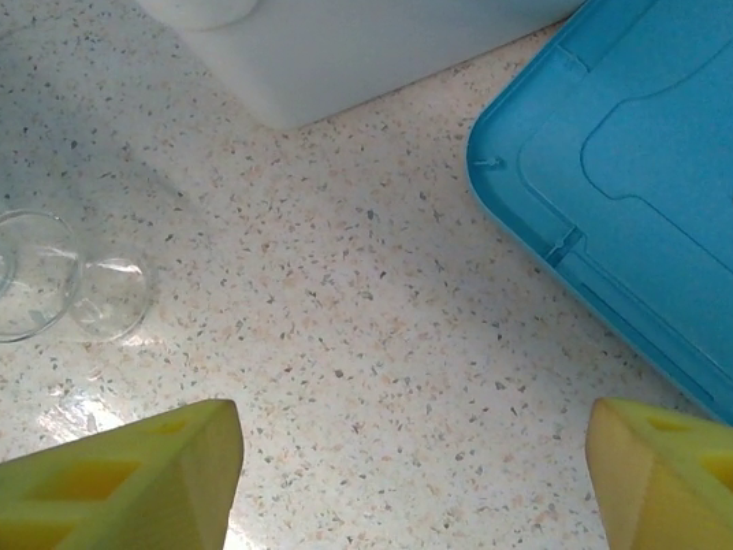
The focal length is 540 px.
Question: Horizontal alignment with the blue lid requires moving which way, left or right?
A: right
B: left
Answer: A

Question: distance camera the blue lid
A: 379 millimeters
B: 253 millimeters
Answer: B

